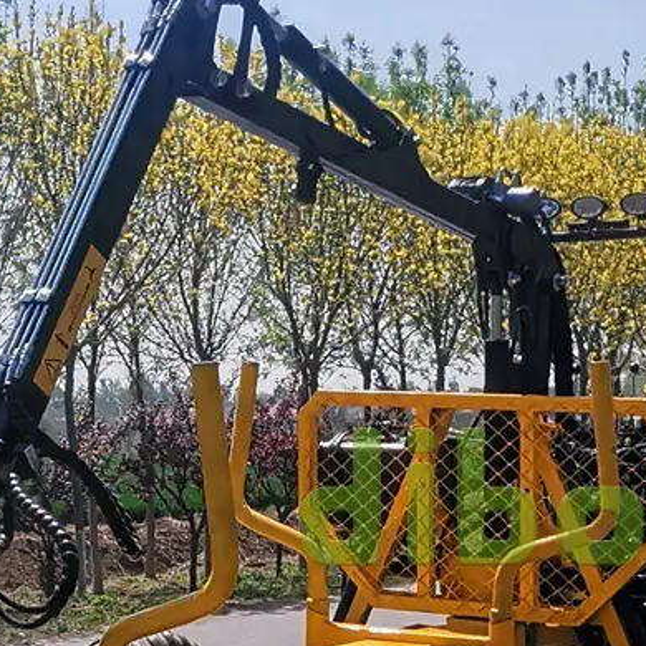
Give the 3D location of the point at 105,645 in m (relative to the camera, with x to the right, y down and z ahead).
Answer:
(-0.70, 1.04, 5.45)

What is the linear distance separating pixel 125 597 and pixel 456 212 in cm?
917

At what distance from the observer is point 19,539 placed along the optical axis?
19.4 m

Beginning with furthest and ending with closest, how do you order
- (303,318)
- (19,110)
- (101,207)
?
(303,318) > (19,110) > (101,207)

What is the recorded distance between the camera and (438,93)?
2976cm

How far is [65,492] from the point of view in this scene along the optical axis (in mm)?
17989

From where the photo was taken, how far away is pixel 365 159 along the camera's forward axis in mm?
8421

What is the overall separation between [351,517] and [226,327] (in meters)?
11.4

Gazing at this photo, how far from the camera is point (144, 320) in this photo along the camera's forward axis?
19.2 m

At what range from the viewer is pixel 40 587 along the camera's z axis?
17.7 meters

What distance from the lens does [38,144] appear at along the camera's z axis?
1688 centimetres

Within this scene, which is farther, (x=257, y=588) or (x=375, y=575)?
(x=257, y=588)

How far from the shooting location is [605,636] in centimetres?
825

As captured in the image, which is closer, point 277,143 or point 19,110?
point 277,143

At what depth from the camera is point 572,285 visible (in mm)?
23407

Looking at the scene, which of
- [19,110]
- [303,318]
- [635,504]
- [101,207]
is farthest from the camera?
[303,318]

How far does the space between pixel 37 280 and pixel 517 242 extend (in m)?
3.54

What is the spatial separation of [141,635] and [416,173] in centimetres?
389

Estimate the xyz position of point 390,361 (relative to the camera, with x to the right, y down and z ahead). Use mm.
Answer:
(935, 543, 23573)

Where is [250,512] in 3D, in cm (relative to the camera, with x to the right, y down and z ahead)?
(-34, 90, 803)

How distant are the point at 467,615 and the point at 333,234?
11991 mm

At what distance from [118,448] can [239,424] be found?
443 inches
